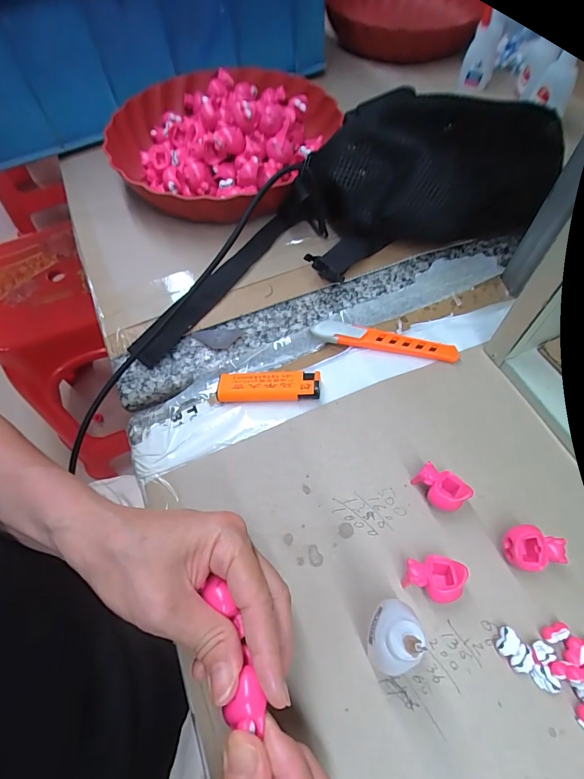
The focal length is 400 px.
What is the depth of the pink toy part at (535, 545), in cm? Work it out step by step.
Edge pixels: (502, 548), (566, 548)
Physical size across the line of sight ≈ 3.9 cm
Size in pixels = 566 − 502 = 64 px
Distance = focal length × physical size ÷ size in pixels = 400 × 3.9 ÷ 64 = 24.4 cm
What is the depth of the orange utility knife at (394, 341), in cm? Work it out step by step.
Edge pixels: (310, 329), (460, 356)
Physical size across the line of sight ≈ 12.6 cm
Size in pixels = √((460 − 310)² + (356 − 329)²) = 152 px
Distance = focal length × physical size ÷ size in pixels = 400 × 12.6 ÷ 152 = 33.2 cm
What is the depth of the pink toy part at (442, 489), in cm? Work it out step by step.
Edge pixels: (420, 469), (461, 506)
Physical size across the line of sight ≈ 3.7 cm
Size in pixels = √((461 − 420)² + (506 − 469)²) = 55 px
Distance = focal length × physical size ÷ size in pixels = 400 × 3.7 ÷ 55 = 26.9 cm
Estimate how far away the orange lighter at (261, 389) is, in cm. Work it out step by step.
Edge pixels: (217, 388), (320, 384)
Physical size across the line of sight ≈ 8.1 cm
Size in pixels = √((320 − 217)² + (388 − 384)²) = 103 px
Distance = focal length × physical size ÷ size in pixels = 400 × 8.1 ÷ 103 = 31.5 cm
